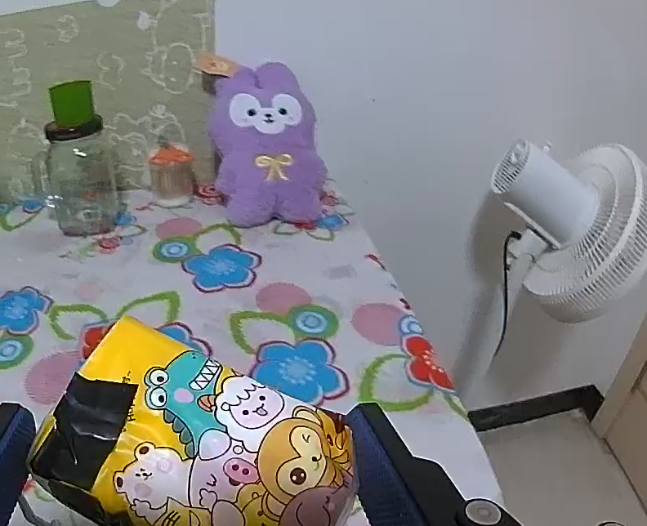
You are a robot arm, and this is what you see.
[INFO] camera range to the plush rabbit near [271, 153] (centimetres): 59
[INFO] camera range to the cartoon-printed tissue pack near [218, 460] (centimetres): 10
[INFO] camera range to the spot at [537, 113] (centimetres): 81
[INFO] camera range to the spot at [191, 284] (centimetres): 50
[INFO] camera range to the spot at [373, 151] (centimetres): 77
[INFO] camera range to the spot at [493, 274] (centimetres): 96
